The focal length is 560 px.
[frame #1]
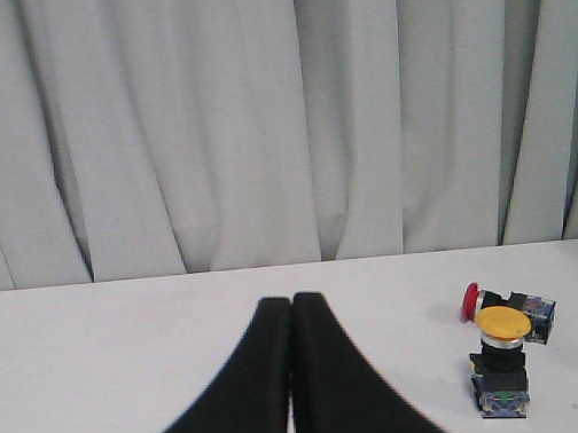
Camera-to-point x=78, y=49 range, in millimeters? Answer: 562
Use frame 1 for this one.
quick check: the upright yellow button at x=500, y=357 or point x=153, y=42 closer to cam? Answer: upright yellow button at x=500, y=357
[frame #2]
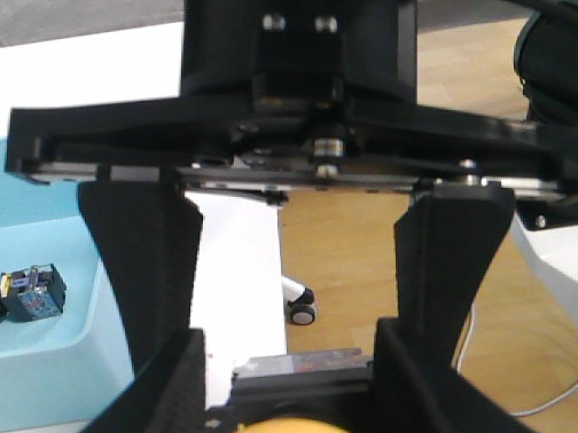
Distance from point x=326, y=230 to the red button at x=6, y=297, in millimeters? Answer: 1222
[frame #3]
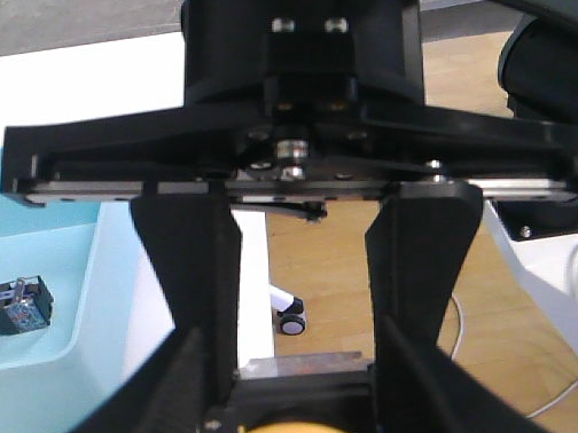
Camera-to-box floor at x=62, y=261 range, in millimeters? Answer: 518
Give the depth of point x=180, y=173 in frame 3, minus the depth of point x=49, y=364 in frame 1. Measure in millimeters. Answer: -391
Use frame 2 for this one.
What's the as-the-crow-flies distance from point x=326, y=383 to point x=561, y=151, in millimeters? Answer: 82
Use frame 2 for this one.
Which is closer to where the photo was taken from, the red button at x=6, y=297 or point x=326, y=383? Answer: point x=326, y=383
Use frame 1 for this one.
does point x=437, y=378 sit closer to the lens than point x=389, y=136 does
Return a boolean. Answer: true
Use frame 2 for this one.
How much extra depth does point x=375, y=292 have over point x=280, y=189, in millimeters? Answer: 1293
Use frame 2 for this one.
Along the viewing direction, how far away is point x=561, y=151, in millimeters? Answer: 139
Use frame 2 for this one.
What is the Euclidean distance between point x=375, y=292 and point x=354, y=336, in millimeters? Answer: 141
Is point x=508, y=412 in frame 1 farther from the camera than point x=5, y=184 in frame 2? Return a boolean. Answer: false
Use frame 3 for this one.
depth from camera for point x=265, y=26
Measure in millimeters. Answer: 130
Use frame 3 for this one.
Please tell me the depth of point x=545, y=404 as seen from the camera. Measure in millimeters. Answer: 1204
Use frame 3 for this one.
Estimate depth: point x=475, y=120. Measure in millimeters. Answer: 134
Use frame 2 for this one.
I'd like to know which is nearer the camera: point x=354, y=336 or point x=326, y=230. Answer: point x=354, y=336
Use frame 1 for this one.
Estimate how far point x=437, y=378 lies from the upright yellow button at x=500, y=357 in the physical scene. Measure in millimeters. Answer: 78
